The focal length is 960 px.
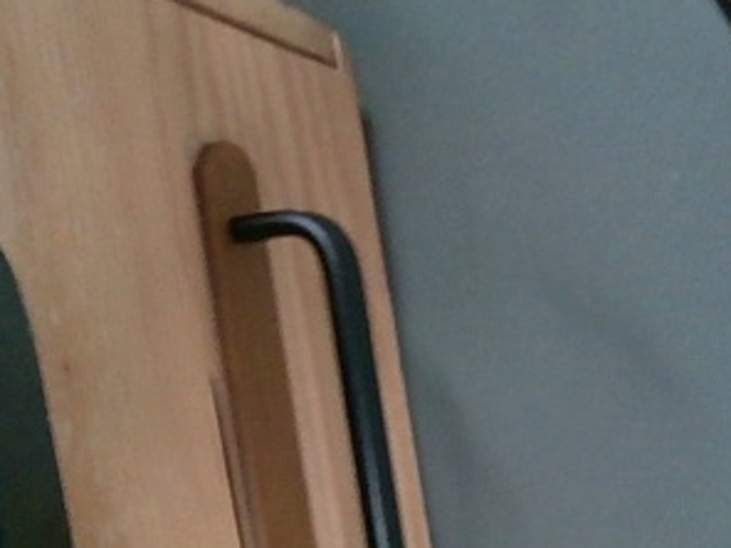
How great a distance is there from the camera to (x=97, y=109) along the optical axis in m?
0.221

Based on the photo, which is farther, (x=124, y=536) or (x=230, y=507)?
(x=230, y=507)

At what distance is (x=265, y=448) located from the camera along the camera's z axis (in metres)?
0.262

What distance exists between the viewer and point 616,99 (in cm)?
35.0

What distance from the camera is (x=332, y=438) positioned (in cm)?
30.2

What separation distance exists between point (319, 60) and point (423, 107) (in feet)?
0.146

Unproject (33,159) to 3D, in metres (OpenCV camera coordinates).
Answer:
(-0.066, -0.023, 0.197)

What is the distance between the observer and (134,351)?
0.217 meters

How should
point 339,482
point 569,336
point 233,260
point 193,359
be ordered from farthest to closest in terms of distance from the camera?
point 569,336, point 339,482, point 233,260, point 193,359

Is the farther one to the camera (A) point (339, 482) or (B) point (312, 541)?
(A) point (339, 482)

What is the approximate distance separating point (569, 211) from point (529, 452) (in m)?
0.096

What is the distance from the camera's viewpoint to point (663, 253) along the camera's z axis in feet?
1.136

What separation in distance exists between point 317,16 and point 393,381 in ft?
0.493

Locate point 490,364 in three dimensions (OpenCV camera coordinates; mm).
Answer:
(50, 36, 373)

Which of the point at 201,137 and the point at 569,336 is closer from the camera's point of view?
the point at 201,137

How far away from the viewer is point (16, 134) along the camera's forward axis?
0.194 metres

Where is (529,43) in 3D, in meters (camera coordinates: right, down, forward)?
(0.062, -0.087, 0.361)

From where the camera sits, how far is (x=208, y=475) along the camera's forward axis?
236 millimetres

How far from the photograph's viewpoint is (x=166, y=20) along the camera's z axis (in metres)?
0.257

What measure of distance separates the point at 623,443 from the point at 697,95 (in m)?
0.132

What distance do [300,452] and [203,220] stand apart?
7.5 cm

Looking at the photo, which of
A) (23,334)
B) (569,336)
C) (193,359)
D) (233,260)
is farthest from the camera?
(569,336)

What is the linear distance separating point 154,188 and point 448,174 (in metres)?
0.163
